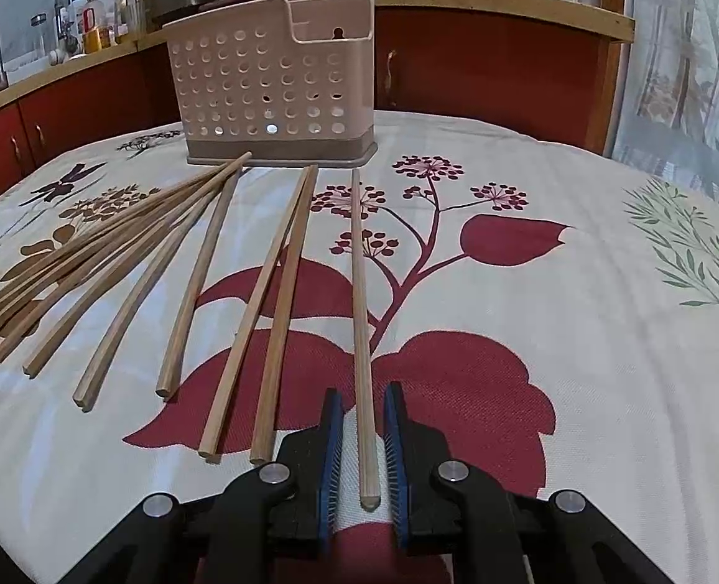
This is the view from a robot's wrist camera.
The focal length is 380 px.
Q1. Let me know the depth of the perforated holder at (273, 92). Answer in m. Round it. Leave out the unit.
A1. 0.27

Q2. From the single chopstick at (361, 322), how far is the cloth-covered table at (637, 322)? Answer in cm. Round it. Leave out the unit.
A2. 14

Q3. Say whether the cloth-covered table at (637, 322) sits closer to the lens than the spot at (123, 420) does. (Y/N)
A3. N.

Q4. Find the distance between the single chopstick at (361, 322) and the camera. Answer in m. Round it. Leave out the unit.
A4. 0.16

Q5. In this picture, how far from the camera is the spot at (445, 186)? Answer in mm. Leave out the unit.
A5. 272

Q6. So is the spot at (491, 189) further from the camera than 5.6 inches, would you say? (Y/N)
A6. Y.

